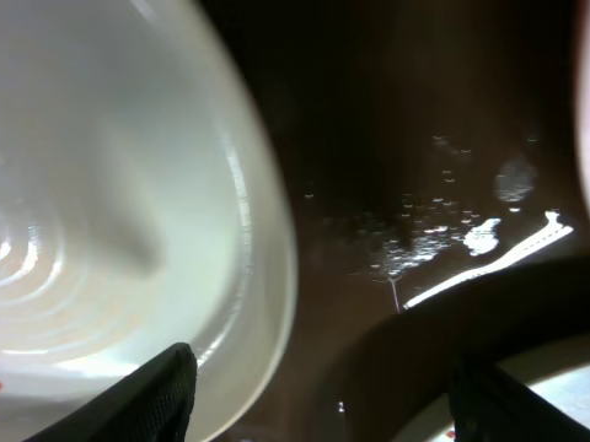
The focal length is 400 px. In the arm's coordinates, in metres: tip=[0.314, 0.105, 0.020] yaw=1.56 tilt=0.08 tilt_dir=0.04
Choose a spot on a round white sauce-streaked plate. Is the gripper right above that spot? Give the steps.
Round white sauce-streaked plate: pixel (111, 232)
Spot straight below the gripper: (319, 288)
Error right in the image ≈ -0.058 m
Error up in the image ≈ 0.019 m
Image right, in the arm's axes = (cos(yaw), sin(yaw)) = (cos(1.56), sin(1.56)) = (0.011, 1.000)
Image up, in the arm's axes = (-sin(yaw), cos(yaw)) = (-1.000, 0.011)
Move = error right × image right + error up × image up = -0.058 × (0.011, 1.000) + 0.019 × (-1.000, 0.011) = (-0.020, -0.058) m
Goal = tip + move = (0.314, 0.105) + (-0.020, -0.058) = (0.294, 0.047) m
Length of the move = √((-0.020)² + (-0.058)²) = 0.061 m
Lined up (within 0.02 m)? 0.061 ≥ 0.02, so no
